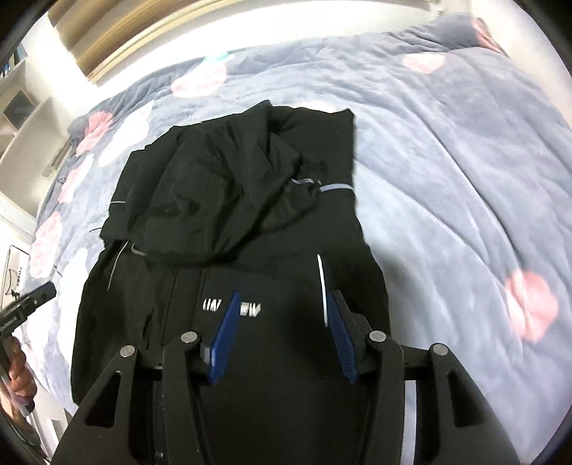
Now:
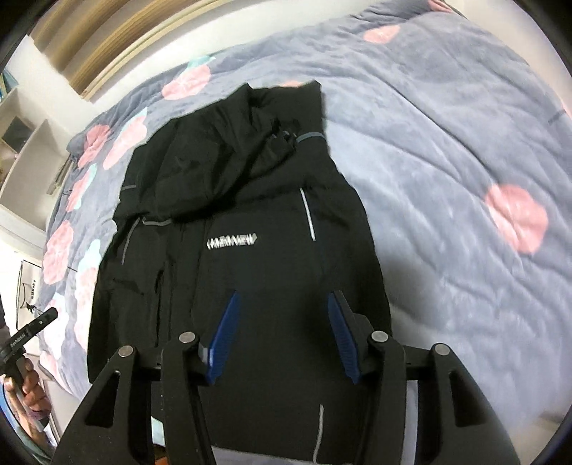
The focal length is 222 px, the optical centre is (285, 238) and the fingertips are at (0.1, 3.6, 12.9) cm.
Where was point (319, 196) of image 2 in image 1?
[338, 271]
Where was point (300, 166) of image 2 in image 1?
[321, 227]
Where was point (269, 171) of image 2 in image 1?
[284, 227]
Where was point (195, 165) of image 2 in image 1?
[194, 209]
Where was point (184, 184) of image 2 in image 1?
[178, 233]
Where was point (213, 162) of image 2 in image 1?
[217, 209]
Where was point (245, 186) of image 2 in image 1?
[252, 241]
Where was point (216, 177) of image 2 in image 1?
[218, 231]
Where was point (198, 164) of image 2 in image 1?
[198, 208]
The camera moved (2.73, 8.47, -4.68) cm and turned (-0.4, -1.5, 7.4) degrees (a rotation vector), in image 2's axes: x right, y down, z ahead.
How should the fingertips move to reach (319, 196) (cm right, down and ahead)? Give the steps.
Match in image 1: (338, 271)
Lens distortion: small
Without the rotation = (338, 271) rotated by (0.4, 1.5, -7.4) degrees = (348, 262)
Parallax in y = 262 − 196 = 66 px
Pixels from centre = 262 − 238 = 24 px
Depth = (focal length × move down − pixels from centre × move ahead) ÷ parallax = (222 × 8.47 − 24 × (-4.68)) ÷ 66 = (1880.34 − (-112.32)) ÷ 66 = 1992.66 ÷ 66 = 30.2 cm
Right of the camera = (x − centre x) × depth ÷ focal length = (319 − 285) × 30.2 ÷ 222 = 4.6 cm
Down from the camera = (y − centre y) × depth ÷ focal length = (196 − 238) × 30.2 ÷ 222 = -5.7 cm
Offset = (right, down, depth) − fingertips = (4.6, -5.7, 30.2) − (0.1, 3.6, 12.9) = (4.5, -9.3, 17.3) cm
Between the fingers? no
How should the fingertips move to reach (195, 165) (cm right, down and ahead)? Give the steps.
Match in image 1: (194, 209)
Lens distortion: too large to triangulate
Estimated depth ≈ 29.7 cm
Right of the camera ≈ -13.3 cm
Down from the camera ≈ -10.8 cm
Offset = (right, down, depth) − fingertips = (-13.3, -10.8, 29.7) − (0.1, 3.6, 12.9) = (-13.4, -14.4, 16.8) cm
Between the fingers? no
